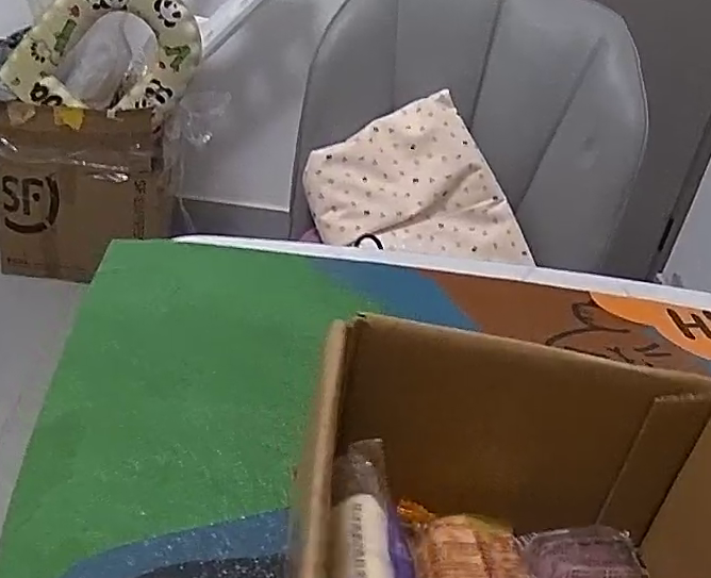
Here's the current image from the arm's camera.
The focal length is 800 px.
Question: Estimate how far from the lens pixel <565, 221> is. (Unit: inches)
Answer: ~42.5 in

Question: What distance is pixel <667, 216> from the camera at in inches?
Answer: ~85.2 in

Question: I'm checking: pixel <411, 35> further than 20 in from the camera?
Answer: Yes

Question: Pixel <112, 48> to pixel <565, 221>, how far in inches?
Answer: ~41.7 in

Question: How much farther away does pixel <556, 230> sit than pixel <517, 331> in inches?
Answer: ~22.8 in

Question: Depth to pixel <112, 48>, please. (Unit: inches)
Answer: ~63.0 in

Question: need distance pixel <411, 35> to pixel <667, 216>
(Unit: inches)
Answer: ~54.0 in

